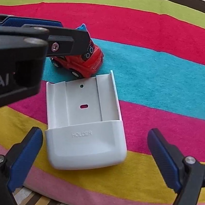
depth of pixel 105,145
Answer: 107 mm
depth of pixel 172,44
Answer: 155 mm
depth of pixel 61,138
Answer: 111 mm
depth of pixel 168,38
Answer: 158 mm
